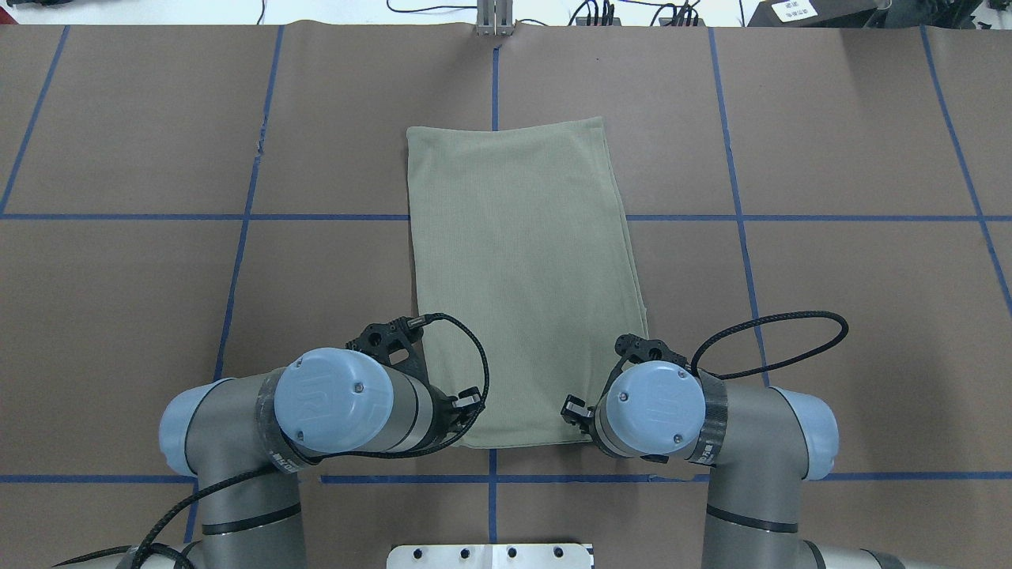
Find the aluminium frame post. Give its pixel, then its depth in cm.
(494, 17), 99.1 cm
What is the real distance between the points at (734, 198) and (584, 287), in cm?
30.2
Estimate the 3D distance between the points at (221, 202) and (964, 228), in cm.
121.0
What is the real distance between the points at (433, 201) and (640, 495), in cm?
53.8
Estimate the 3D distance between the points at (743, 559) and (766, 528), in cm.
3.2
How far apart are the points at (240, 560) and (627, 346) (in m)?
0.430
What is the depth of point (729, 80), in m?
1.000
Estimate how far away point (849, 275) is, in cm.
86.8
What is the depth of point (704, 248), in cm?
88.7
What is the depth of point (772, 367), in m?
0.821
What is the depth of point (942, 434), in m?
0.791
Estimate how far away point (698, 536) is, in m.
0.734
